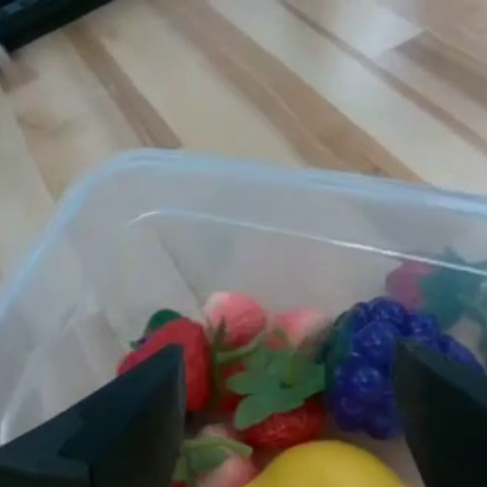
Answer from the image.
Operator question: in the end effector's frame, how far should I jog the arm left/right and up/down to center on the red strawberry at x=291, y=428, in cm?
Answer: 0.7 centimetres to the right, then 5.0 centimetres down.
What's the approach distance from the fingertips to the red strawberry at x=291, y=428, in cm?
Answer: 4.2 centimetres.
